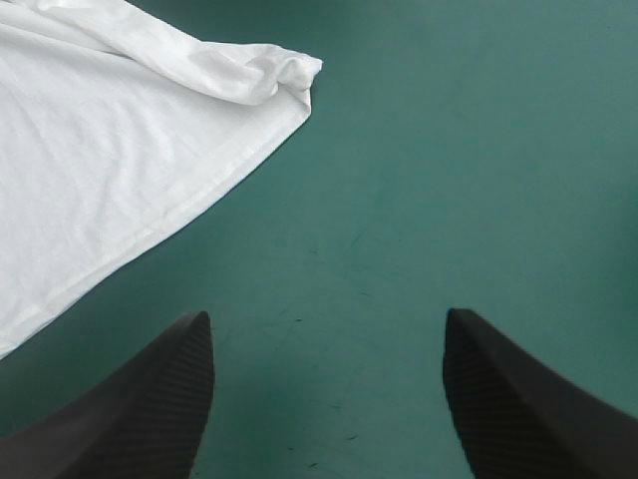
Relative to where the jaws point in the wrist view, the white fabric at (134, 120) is 0.1 centimetres up.
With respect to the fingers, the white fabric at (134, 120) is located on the left.
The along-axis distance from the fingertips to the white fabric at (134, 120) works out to 31.8 centimetres.
